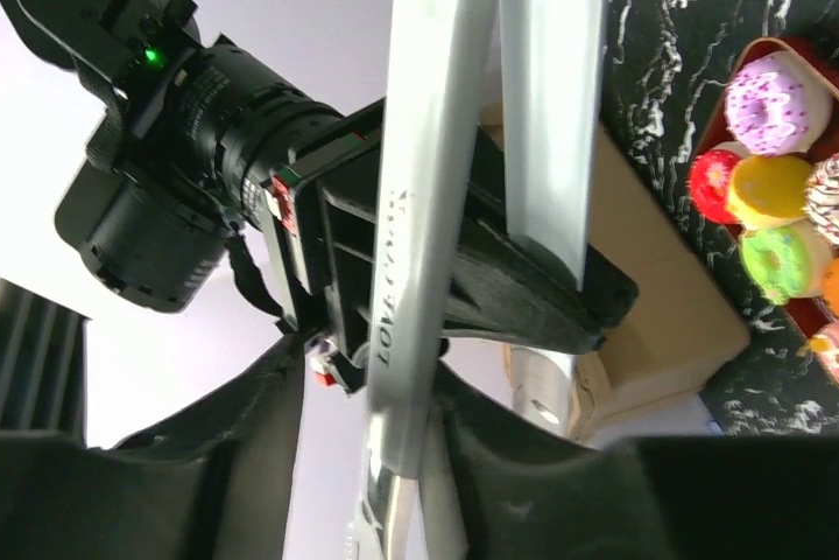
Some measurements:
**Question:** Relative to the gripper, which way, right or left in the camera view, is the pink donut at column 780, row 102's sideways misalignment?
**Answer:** right

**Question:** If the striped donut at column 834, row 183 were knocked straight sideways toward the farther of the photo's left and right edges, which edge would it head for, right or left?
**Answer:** left

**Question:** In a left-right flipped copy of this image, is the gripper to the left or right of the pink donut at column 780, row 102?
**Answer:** right

